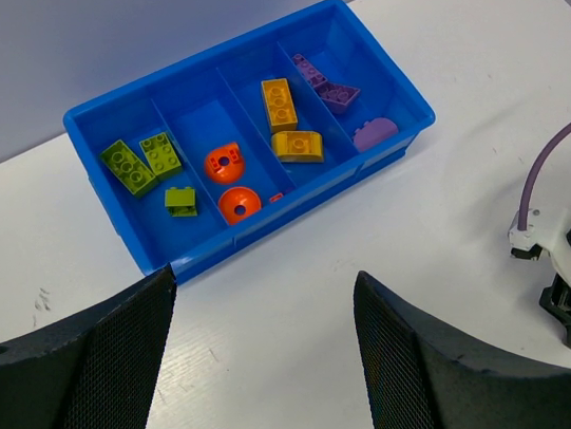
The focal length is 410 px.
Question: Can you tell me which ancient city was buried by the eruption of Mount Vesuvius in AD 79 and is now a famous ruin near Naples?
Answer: Pompeii

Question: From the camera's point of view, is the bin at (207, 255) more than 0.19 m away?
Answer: yes

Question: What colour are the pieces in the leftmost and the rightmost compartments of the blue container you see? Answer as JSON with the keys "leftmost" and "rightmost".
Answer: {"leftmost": "green", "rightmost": "purple"}

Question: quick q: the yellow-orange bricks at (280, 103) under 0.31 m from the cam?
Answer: no

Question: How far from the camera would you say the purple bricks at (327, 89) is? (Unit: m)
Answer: 0.533 m

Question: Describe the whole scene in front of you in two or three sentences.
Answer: A blue container with four compartments sits on a white surface, holding toy building pieces sorted by colour into green, red-orange, yellow and purple. Two dark, textured gripper fingers reach in from the bottom of the view. At the right edge is part of a white and black object with a purple cable.

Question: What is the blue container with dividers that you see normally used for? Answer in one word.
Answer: Storage

